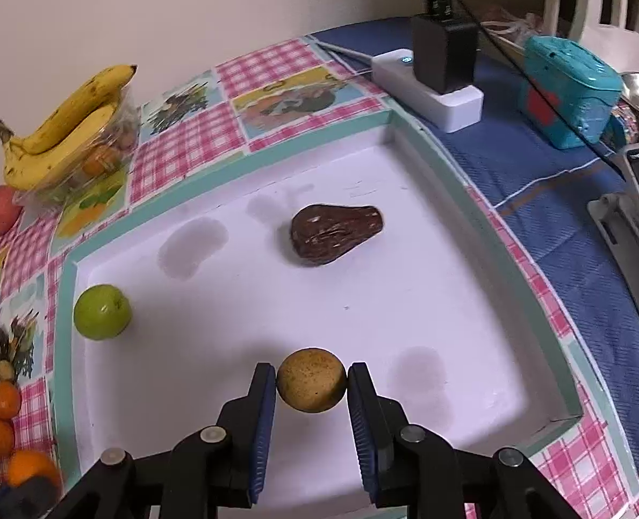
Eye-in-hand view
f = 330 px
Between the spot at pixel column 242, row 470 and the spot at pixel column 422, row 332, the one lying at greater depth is the spot at pixel column 422, row 332.
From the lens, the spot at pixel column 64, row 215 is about 302 millimetres away.
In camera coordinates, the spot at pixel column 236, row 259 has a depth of 213 millimetres.
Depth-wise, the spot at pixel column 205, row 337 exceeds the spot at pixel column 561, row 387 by 66 millimetres.
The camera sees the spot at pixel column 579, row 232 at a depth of 178 millimetres.
